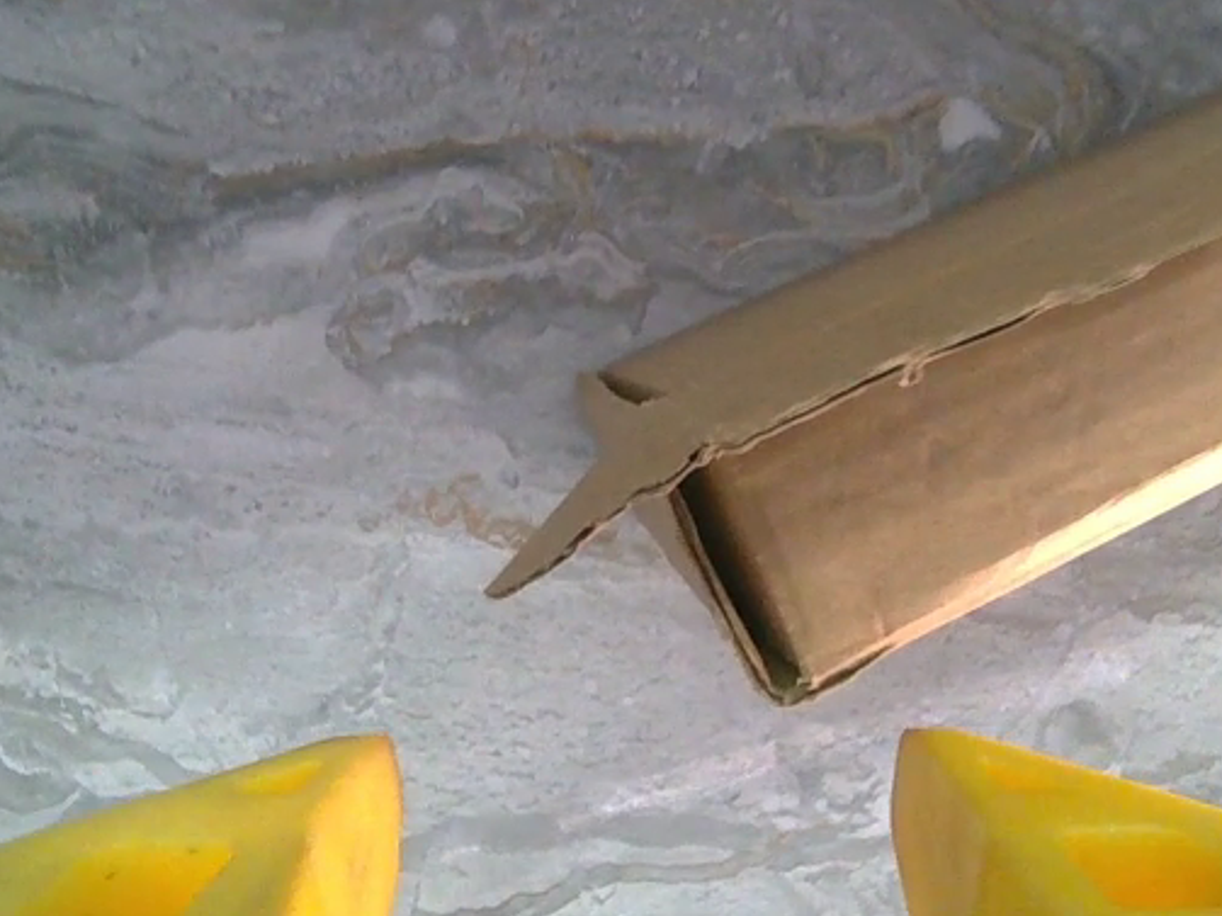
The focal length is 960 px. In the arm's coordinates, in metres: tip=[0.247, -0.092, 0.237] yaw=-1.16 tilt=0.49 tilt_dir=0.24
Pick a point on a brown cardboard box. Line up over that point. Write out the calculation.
Brown cardboard box: pixel (868, 450)
Going straight down, the gripper lands at: (582, 556)
Offset right in the image ~ 0.042 m
Offset up in the image ~ 0.033 m
Image right, in the arm's axes = (cos(yaw), sin(yaw)) = (cos(-1.16), sin(-1.16)) = (0.399, -0.917)
Image up, in the arm's axes = (-sin(yaw), cos(yaw)) = (0.917, 0.399)
Move = offset right * image right + offset up * image up = 0.042 * (0.399, -0.917) + 0.033 * (0.917, 0.399) = (0.047, -0.025) m
New position = tip + move = (0.247, -0.092) + (0.047, -0.025) = (0.294, -0.117) m
Length of the move = sqrt(0.047**2 + (-0.025)**2) = 0.053 m
Lined up to begin with (within 0.02 m)? 0.053 >= 0.02, so no
